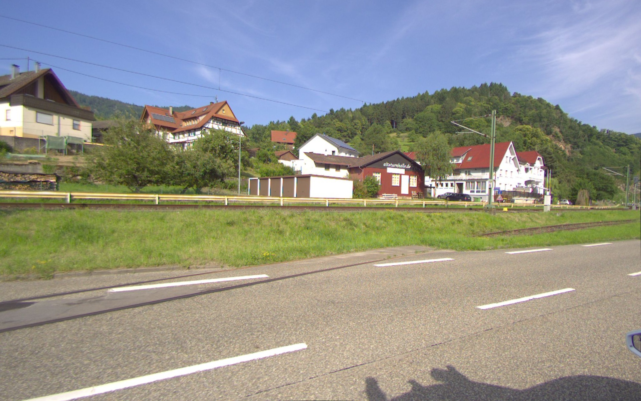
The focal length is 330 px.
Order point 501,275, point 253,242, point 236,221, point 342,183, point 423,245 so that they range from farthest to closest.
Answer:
point 342,183
point 423,245
point 236,221
point 253,242
point 501,275

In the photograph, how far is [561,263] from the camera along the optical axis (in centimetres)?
942

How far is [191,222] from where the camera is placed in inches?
421

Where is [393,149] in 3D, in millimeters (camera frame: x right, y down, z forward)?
(11830, -8634, 55163)

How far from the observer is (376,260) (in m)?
9.08

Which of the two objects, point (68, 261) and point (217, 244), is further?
point (217, 244)

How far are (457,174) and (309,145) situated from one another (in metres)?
30.8

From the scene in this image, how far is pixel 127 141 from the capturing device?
24107mm

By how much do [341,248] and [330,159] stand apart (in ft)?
150

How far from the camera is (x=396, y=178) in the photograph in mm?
55643

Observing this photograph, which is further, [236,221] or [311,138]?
[311,138]

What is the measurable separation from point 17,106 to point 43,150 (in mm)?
10608

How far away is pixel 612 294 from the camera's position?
606 centimetres

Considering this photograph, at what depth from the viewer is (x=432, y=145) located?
177 ft

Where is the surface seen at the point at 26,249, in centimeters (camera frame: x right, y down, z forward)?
(-651, 97, 721)

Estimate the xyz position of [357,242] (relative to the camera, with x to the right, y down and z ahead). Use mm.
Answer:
(1228, 1349, 11616)

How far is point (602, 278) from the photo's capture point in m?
7.51

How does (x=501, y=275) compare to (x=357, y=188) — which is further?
(x=357, y=188)

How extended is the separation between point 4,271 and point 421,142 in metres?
53.5

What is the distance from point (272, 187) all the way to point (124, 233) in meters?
31.0

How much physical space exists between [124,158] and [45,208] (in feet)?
49.6

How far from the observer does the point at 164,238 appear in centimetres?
927

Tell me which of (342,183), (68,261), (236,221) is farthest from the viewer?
(342,183)
